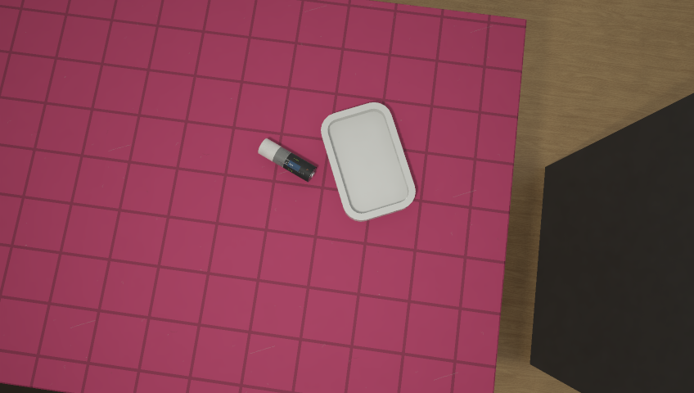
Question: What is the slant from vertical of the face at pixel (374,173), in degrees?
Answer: about 90 deg

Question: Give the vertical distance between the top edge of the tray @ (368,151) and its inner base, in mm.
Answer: about 11 mm

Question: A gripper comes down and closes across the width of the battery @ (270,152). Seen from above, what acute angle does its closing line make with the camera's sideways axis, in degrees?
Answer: about 56 deg

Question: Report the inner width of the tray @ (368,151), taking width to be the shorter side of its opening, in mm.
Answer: about 71 mm

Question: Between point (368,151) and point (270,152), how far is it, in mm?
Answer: about 117 mm

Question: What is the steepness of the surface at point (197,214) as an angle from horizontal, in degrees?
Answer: about 0 deg

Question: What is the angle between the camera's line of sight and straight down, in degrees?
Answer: about 8 deg

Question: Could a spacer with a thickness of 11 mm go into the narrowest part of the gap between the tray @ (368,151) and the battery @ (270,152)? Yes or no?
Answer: yes

